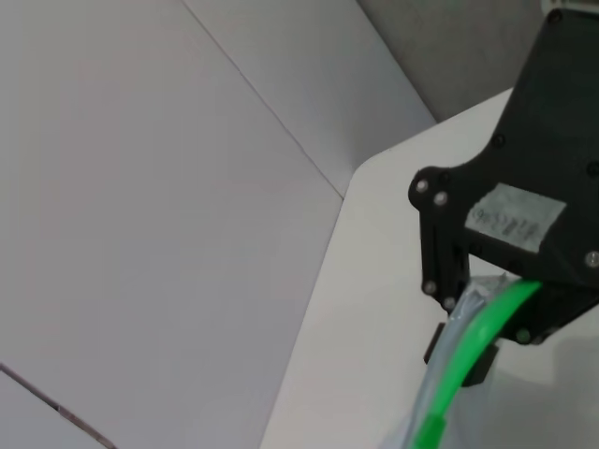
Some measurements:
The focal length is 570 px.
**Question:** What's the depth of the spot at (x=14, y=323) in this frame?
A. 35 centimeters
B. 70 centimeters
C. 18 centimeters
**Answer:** A

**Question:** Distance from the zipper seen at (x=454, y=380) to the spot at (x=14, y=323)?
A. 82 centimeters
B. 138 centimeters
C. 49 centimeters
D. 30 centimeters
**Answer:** D

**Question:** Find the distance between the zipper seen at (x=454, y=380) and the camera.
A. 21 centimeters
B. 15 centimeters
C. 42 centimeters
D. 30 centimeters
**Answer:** B

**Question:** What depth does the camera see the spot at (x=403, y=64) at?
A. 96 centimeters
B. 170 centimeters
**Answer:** A

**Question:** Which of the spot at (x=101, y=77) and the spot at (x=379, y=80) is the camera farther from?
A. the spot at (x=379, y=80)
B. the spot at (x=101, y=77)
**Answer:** A

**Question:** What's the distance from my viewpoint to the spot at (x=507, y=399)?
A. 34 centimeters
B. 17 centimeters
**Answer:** A

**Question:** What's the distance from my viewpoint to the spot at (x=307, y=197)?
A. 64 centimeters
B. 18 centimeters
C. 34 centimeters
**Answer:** A

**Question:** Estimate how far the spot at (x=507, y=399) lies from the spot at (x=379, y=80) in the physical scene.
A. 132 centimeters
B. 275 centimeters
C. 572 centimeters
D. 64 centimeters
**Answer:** D

